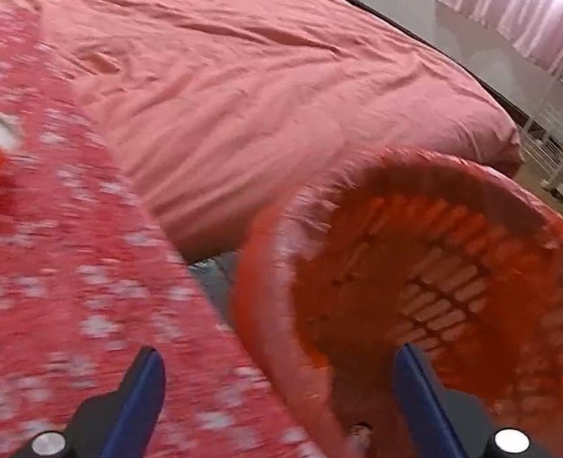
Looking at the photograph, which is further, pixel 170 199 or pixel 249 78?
pixel 249 78

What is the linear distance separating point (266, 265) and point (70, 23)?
0.959 m

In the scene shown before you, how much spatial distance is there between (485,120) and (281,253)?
0.955 m

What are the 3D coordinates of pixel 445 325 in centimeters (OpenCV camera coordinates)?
(15.6, 9.1, 40.2)

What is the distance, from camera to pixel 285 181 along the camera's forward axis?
65.7 centimetres

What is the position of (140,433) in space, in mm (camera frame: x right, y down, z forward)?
(-29, 41, 82)

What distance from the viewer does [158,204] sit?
573mm

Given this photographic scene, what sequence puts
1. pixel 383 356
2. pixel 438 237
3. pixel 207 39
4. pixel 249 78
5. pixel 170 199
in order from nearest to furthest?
pixel 438 237 < pixel 383 356 < pixel 170 199 < pixel 249 78 < pixel 207 39

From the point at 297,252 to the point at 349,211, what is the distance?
8.6 centimetres

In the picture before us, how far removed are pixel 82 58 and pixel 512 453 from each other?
2.986 ft

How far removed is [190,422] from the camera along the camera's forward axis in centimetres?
15.2

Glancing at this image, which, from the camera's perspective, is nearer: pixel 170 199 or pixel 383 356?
pixel 383 356

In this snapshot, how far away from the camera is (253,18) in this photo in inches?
41.92

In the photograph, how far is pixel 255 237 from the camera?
0.244 metres

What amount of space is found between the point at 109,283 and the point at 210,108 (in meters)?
0.579

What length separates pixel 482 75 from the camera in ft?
7.404

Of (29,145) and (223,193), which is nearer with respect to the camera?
(29,145)

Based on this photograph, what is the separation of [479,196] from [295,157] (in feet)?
1.298

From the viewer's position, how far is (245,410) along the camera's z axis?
160 millimetres

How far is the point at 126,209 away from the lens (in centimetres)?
21.5

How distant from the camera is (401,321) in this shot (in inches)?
16.65

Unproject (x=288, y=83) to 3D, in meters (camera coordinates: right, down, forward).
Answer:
(0.013, -0.279, 0.832)

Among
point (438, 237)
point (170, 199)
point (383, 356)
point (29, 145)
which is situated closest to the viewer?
point (29, 145)
